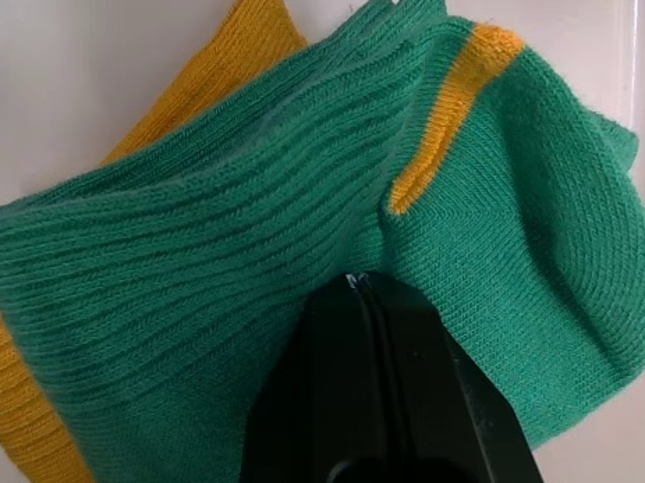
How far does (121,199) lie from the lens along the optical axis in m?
0.075

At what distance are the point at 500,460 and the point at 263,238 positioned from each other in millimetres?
42

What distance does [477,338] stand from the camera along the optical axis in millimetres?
99

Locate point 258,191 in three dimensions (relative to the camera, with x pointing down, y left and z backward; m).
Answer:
(-0.007, 0.009, -0.076)

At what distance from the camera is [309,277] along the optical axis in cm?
8.6

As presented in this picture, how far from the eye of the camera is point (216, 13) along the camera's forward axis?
0.109 m

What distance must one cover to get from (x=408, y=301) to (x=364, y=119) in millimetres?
29

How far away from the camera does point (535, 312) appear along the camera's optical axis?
0.101 m

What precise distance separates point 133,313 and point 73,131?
0.147 ft

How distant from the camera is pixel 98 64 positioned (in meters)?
0.104

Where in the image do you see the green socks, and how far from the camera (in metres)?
[287, 251], 0.083 metres

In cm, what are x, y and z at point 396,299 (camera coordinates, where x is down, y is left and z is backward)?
(0.9, -1.1, -8.0)

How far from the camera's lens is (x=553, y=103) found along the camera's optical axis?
8.7 cm

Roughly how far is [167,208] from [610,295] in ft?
0.243

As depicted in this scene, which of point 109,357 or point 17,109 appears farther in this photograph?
point 17,109

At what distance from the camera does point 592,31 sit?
6.00 inches
